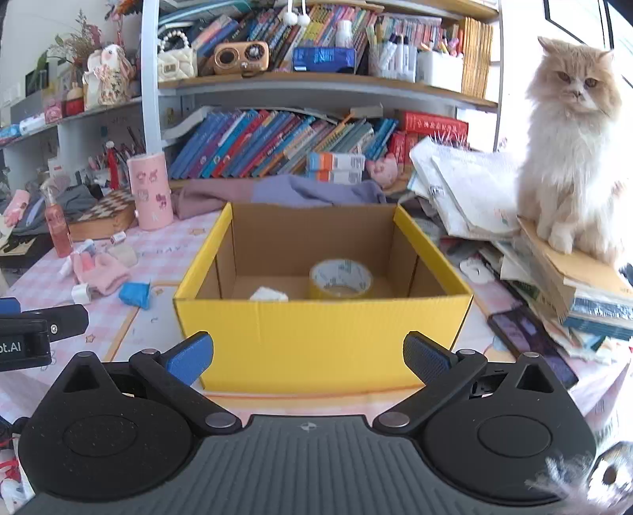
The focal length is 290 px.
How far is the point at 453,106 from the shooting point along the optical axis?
0.856 m

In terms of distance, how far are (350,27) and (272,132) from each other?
0.360m

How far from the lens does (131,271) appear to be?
0.447 m

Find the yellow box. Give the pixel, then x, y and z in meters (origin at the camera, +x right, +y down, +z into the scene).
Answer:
[324,337], at (0.015, 0.057, 0.227)

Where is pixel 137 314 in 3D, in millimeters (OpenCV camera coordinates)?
(-233, 70, 358)

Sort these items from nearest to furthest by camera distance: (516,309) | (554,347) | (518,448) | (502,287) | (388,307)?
(518,448) < (388,307) < (554,347) < (516,309) < (502,287)

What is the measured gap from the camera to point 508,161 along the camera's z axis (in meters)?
0.629

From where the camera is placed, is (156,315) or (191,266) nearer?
(191,266)

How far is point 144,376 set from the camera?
6.8cm

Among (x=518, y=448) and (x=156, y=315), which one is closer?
(x=518, y=448)

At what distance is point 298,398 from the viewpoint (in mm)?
266

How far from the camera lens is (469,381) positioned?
68mm

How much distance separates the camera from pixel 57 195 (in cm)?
63.7

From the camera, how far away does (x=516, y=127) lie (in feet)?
2.007

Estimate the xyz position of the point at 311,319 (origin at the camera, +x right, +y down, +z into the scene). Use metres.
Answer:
(0.004, 0.041, 0.216)

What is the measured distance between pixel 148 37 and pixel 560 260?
971mm

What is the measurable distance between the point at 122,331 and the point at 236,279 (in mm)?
187

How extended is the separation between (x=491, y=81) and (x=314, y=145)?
57.4 cm
